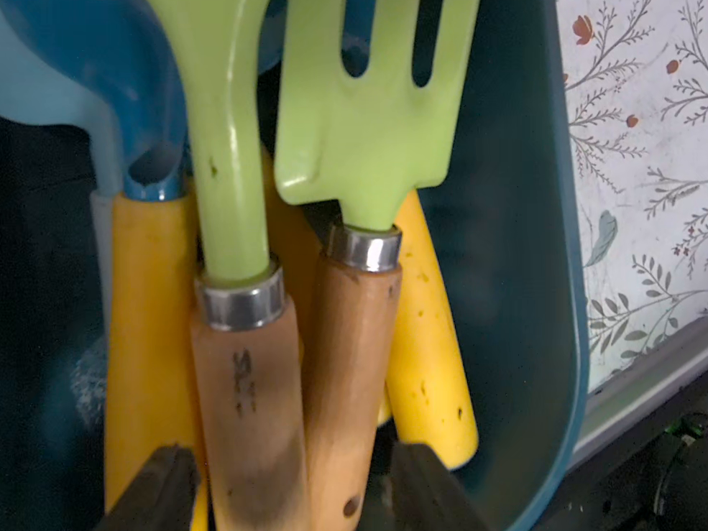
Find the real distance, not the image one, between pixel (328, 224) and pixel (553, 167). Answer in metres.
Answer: 0.07 metres
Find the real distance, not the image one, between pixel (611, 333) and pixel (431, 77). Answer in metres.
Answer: 0.19 metres
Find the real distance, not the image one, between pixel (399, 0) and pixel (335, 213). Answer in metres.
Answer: 0.05 metres
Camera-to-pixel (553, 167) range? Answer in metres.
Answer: 0.14 metres
